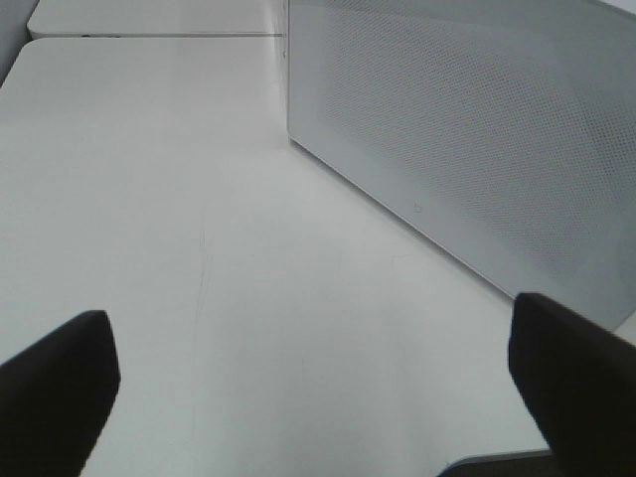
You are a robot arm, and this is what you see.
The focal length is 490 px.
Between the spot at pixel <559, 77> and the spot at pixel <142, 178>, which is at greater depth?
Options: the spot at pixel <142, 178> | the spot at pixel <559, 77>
the spot at pixel <142, 178>

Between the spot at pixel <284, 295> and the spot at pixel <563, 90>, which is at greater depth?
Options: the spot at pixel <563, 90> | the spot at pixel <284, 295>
the spot at pixel <284, 295>

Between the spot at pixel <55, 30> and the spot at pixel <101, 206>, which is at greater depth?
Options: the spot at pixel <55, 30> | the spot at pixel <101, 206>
the spot at pixel <55, 30>

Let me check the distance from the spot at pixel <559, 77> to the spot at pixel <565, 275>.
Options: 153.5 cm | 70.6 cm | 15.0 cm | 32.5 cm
15.0 cm

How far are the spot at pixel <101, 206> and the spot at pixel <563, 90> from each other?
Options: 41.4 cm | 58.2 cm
41.4 cm

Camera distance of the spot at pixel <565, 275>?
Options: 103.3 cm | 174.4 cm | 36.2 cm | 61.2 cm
36.2 cm

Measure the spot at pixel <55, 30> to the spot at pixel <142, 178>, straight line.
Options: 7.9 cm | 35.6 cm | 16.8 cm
35.6 cm

